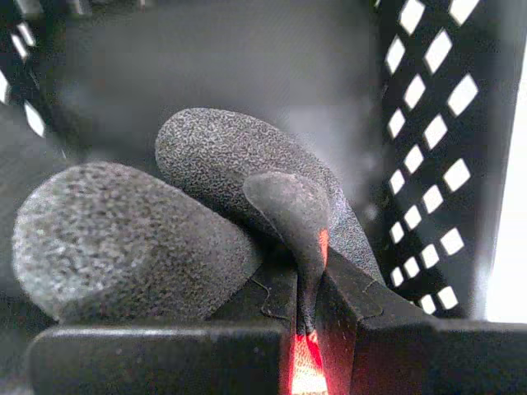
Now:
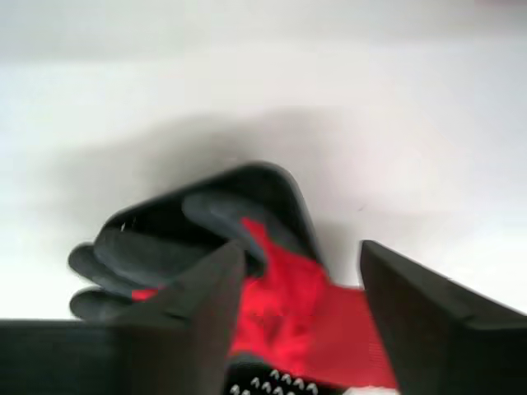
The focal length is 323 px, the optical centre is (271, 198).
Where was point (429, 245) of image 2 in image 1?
out of view
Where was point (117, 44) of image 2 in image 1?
out of view
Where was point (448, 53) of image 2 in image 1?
out of view
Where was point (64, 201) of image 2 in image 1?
out of view
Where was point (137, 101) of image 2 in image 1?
out of view
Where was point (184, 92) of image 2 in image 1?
out of view
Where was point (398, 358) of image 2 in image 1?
on the gripper
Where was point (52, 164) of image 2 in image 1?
out of view
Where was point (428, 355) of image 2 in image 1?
on the gripper
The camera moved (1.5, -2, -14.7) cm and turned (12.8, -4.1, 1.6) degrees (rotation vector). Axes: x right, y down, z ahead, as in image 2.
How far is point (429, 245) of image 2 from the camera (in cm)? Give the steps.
Same point in image 1: out of view, so can't triangulate
Estimated depth ≈ 29.5 cm
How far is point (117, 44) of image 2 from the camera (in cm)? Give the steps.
Same point in image 1: out of view, so can't triangulate
Estimated depth ≈ 24.1 cm
